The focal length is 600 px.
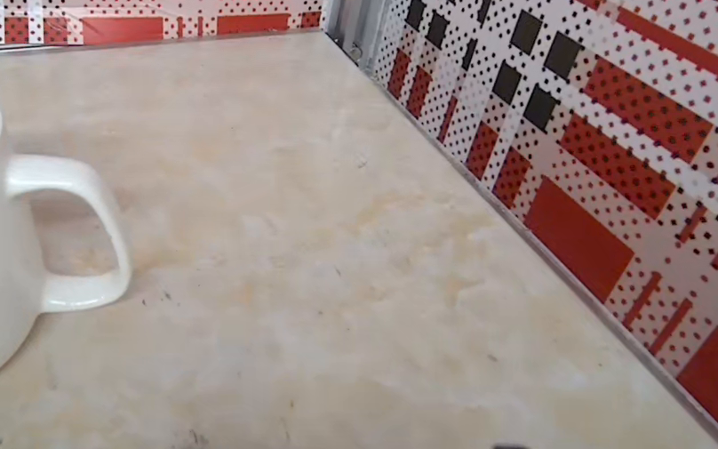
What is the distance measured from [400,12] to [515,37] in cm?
12.7

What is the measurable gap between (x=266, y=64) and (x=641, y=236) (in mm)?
246

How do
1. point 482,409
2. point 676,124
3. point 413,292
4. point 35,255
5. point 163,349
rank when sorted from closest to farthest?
point 35,255
point 163,349
point 482,409
point 413,292
point 676,124

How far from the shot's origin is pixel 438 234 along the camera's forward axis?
13.10 inches

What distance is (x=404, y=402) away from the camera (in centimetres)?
25.4

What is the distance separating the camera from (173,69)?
0.403m

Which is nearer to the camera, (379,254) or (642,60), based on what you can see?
(379,254)

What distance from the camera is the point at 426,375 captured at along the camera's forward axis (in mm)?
265

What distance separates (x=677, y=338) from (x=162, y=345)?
26.6 cm

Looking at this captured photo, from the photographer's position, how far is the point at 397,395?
254 mm

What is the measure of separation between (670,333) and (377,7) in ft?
0.994

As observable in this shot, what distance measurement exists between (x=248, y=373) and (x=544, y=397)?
11.8cm

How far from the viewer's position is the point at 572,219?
0.406m

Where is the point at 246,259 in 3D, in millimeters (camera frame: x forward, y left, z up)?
(285, 54, -15)

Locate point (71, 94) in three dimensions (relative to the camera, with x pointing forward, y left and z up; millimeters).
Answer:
(353, 185, 79)

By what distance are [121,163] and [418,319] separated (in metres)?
0.172

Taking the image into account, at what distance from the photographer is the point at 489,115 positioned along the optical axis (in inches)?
17.60

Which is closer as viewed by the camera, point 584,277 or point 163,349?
point 163,349

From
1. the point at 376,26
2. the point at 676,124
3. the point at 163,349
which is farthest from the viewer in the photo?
the point at 376,26

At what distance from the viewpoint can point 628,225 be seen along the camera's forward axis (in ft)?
1.234

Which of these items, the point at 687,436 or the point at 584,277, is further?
the point at 584,277

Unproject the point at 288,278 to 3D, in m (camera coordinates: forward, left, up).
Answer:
(0.284, 0.034, -0.023)

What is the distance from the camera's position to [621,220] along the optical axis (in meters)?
0.380
